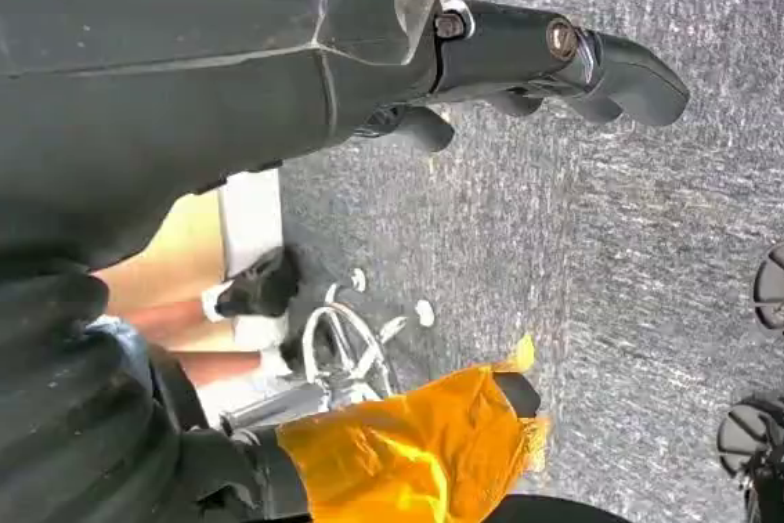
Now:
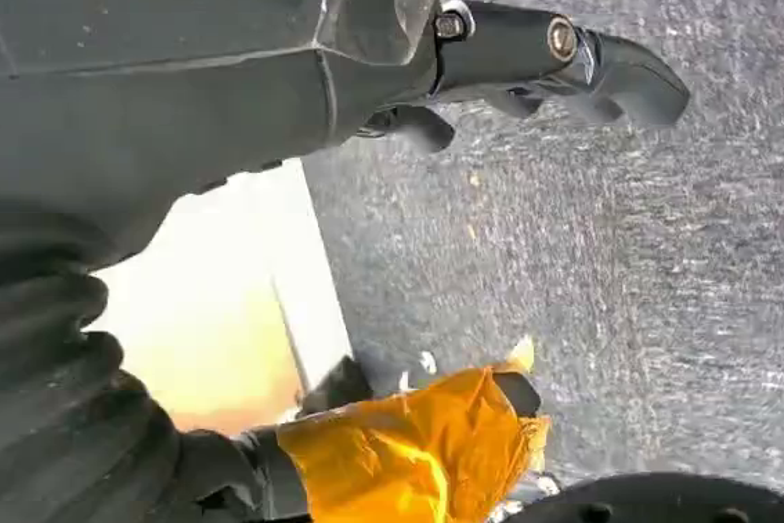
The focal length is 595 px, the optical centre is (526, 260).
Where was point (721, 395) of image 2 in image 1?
[629, 380]
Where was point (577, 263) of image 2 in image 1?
[526, 224]
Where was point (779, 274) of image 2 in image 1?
[710, 286]
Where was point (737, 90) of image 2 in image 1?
[720, 104]
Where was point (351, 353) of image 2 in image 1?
[283, 244]
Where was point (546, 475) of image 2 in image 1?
hidden
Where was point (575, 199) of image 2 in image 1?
[540, 163]
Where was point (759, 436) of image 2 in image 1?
[653, 424]
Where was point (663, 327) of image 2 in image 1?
[592, 305]
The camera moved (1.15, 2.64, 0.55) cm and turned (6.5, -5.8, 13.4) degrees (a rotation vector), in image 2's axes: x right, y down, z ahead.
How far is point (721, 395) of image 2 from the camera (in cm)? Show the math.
In image 1: (629, 380)
Lens distortion: small
With the camera's turn undone = (629, 380) rotated by (-6.5, 5.8, -13.4) degrees = (731, 419)
Parallax in y = 419 - 395 = 24 px
Pixels from centre = 419 - 260 = 159 px
Depth = (focal length * move down - pixels from centre * move ahead) / parallax = (595 * 2.64 - 159 * 0.55) / 24 = (1570.8 - 87.45) / 24 = 1483.35 / 24 = 61.8 cm
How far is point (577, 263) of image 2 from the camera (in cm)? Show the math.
In image 1: (526, 224)
Lens distortion: small
With the camera's turn undone = (526, 224) rotated by (-6.5, 5.8, -13.4) degrees = (585, 285)
Parallax in y = 285 - 263 = 22 px
Pixels from centre = 285 - 260 = 25 px
Depth = (focal length * move down - pixels from centre * move ahead) / parallax = (595 * 2.64 - 25 * 0.55) / 22 = (1570.8 - 13.75) / 22 = 1557.05 / 22 = 70.8 cm
